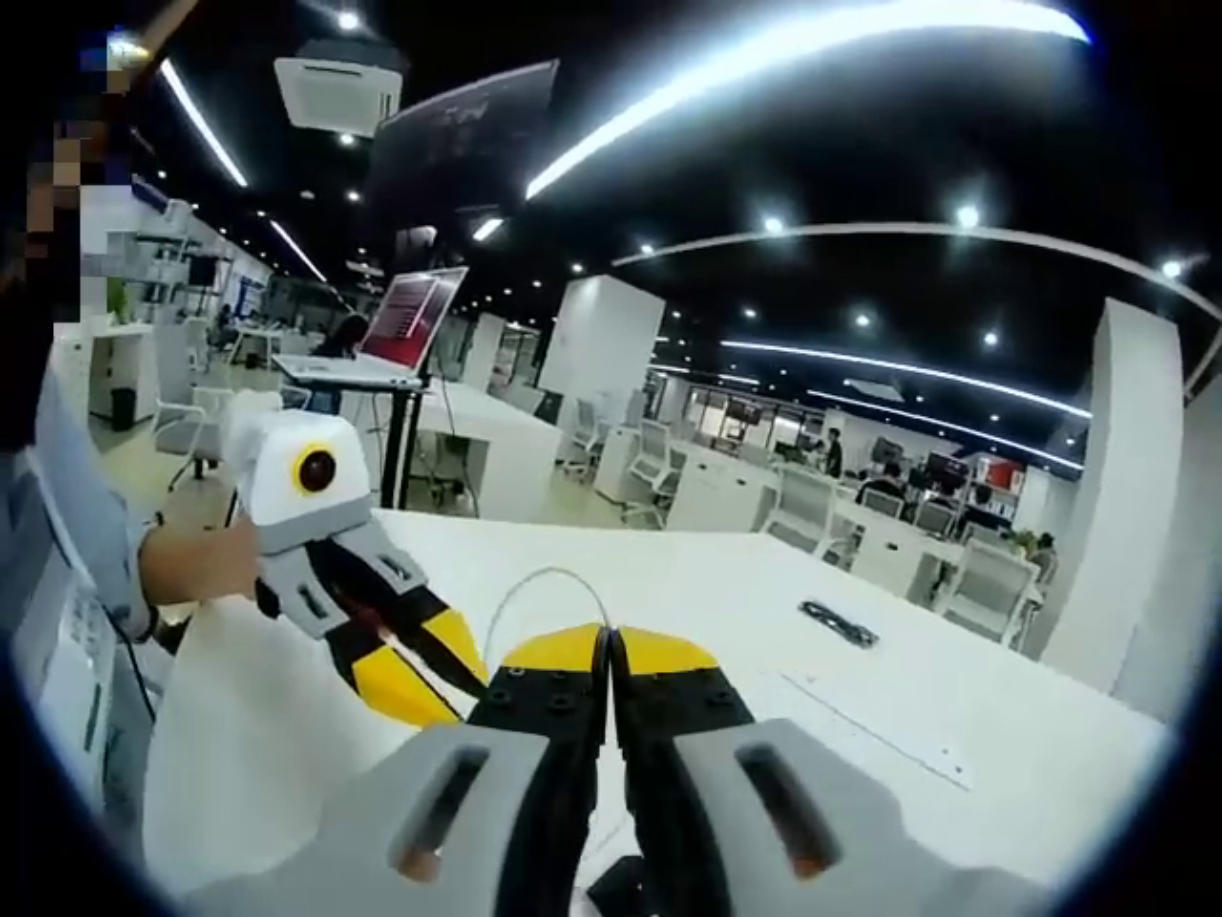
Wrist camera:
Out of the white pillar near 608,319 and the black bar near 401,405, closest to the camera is the black bar.
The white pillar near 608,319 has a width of 130 cm.
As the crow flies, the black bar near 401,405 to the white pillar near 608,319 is 436 cm.
